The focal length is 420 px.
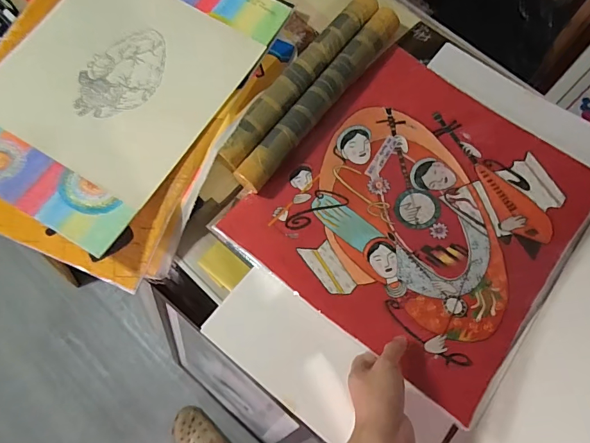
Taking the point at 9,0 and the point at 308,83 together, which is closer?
the point at 308,83

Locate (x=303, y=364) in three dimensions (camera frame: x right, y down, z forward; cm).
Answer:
(1.2, 18.0, 52.9)

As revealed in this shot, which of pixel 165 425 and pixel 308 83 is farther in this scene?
pixel 165 425

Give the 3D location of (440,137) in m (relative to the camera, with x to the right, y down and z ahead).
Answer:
(0.227, -0.130, 0.629)

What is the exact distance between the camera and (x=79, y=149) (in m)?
0.581

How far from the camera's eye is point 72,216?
1.804 ft

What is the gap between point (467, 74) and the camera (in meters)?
0.664

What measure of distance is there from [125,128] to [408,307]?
0.452m

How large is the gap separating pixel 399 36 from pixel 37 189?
590 mm

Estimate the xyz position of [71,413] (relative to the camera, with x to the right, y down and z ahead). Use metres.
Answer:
(-0.644, 0.557, 1.268)

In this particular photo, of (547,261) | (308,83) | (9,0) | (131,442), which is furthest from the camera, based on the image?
(131,442)

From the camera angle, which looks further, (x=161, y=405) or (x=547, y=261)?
(x=161, y=405)

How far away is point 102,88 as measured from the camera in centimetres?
61.1

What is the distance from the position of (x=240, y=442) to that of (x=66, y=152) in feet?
3.114

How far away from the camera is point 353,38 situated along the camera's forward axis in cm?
65.1

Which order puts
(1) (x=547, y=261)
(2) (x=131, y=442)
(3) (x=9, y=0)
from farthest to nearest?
1. (2) (x=131, y=442)
2. (3) (x=9, y=0)
3. (1) (x=547, y=261)

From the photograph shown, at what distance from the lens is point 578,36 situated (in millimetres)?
1028

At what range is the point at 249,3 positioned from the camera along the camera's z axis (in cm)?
64.5

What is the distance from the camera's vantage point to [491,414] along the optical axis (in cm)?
51.0

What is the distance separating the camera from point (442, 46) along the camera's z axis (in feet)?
2.228

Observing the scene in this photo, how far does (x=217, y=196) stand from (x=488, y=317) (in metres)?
0.400

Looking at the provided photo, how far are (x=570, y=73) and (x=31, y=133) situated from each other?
49.21 inches

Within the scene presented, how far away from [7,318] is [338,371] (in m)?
1.295
